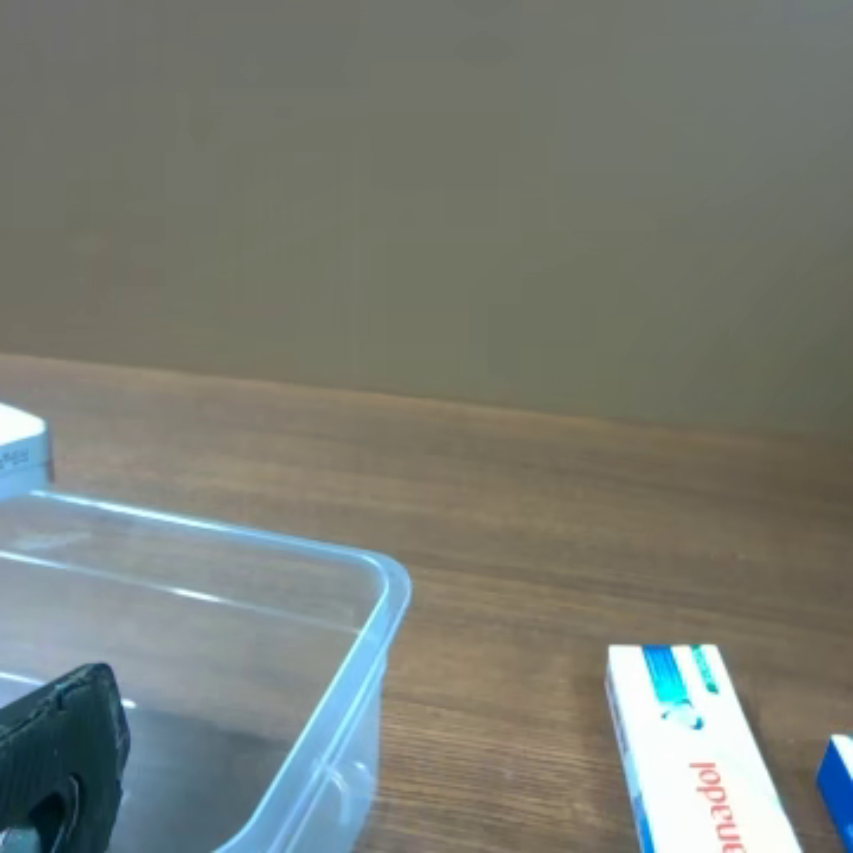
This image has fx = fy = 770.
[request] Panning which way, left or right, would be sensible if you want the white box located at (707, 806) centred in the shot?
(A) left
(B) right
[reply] (B)
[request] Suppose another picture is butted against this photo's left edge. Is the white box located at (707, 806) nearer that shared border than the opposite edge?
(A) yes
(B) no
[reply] (B)
